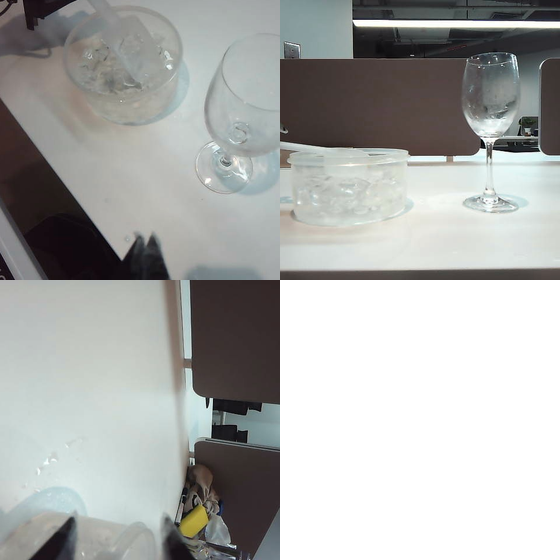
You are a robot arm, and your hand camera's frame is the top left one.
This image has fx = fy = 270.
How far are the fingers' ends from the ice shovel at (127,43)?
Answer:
33.7 centimeters
